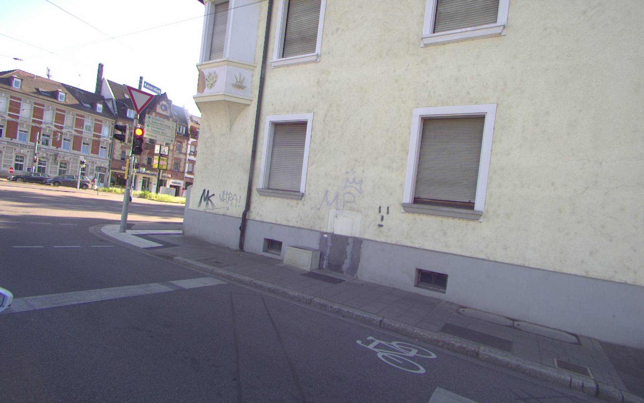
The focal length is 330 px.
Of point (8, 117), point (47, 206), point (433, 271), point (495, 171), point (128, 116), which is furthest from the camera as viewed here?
point (128, 116)

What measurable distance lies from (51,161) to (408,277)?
5867 centimetres

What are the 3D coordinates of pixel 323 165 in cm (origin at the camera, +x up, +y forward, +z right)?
(104, 792, 0)

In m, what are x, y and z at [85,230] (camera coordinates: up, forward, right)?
(-0.57, 9.83, -7.09)

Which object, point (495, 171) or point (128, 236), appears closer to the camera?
point (495, 171)

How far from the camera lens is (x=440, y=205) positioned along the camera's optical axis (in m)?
6.64

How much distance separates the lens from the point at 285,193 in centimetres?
828

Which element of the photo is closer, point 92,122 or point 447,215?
point 447,215

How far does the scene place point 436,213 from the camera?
6.40 meters

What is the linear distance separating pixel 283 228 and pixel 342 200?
1775 millimetres

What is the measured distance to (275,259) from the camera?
8399mm

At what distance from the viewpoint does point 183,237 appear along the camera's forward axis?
10.2m

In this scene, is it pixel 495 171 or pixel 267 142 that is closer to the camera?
pixel 495 171

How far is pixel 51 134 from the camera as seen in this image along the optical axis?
47544 mm

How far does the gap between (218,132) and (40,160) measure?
52601 mm

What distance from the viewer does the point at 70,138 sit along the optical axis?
49569 millimetres

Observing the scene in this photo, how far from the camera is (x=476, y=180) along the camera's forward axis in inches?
248

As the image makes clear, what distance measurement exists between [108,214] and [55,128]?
4476 cm

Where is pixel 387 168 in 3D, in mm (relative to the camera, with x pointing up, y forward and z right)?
(857, 7066, 1363)

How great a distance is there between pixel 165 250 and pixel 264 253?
244 cm

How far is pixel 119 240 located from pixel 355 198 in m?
6.47

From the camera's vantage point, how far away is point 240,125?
9.43 m

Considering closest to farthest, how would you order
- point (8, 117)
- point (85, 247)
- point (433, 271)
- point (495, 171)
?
point (495, 171), point (433, 271), point (85, 247), point (8, 117)
